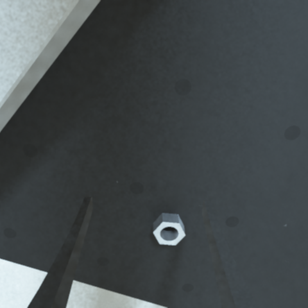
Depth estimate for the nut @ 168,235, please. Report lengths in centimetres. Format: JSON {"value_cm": 13.3}
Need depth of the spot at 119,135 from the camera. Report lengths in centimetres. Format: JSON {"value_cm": 11.4}
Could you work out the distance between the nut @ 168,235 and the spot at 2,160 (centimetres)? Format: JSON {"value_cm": 8.2}
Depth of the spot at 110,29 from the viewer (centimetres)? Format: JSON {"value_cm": 9.7}
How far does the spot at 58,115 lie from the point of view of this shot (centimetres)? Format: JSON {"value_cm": 11.0}
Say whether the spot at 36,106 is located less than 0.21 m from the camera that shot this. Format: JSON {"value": true}
